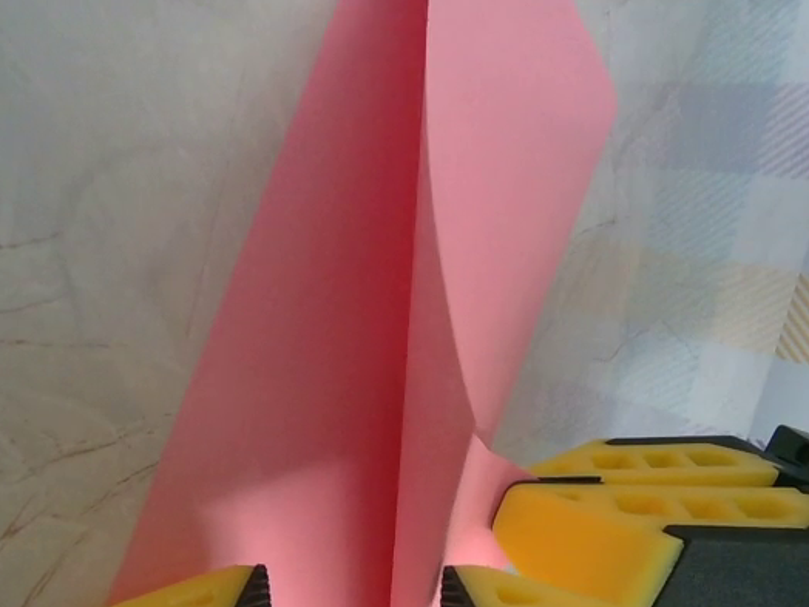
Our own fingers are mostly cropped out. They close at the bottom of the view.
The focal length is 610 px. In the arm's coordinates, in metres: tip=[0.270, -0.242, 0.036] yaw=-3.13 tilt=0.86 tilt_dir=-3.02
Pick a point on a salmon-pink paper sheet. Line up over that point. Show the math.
Salmon-pink paper sheet: pixel (329, 461)
Going straight down, the gripper lands at: (269, 544)
Error right in the picture ≈ 0.015 m
Error up in the picture ≈ 0.011 m
Picture right, in the arm's axes = (cos(yaw), sin(yaw)) = (cos(-3.13), sin(-3.13)) = (-1.000, -0.012)
Picture up, in the arm's axes = (-sin(yaw), cos(yaw)) = (0.012, -1.000)
Move = error right · picture right + error up · picture up = 0.015 · (-1.000, -0.012) + 0.011 · (0.012, -1.000) = (-0.015, -0.011) m
New position = tip + move = (0.270, -0.242) + (-0.015, -0.011) = (0.255, -0.253) m
Distance to move = √((-0.015)² + (-0.011)²) = 0.019 m
Lined up before the move (within 0.02 m)? 0.019 < 0.02, so yes
